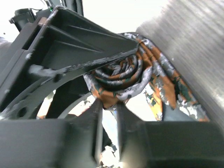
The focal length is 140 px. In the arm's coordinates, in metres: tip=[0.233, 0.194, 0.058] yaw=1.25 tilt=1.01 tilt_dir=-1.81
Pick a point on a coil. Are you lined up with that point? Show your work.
Coil: at (117, 75)
Going straight down, the gripper lands at: (146, 80)
Gap right in the image: about -0.003 m
Gap up in the image: about 0.032 m
Image right, in the arm's axes = (cos(yaw), sin(yaw)) = (cos(1.25), sin(1.25)) = (0.315, 0.949)
Image up, in the arm's axes = (-sin(yaw), cos(yaw)) = (-0.949, 0.315)
Move = gap right * image right + gap up * image up = -0.003 * (0.315, 0.949) + 0.032 * (-0.949, 0.315) = (-0.031, 0.007) m
Target = tip + move = (0.233, 0.194) + (-0.031, 0.007) = (0.202, 0.201) m
Length of the move = sqrt((-0.031)^2 + 0.007^2) = 0.032 m
Lined up (within 0.02 m)? 0.032 >= 0.02, so no
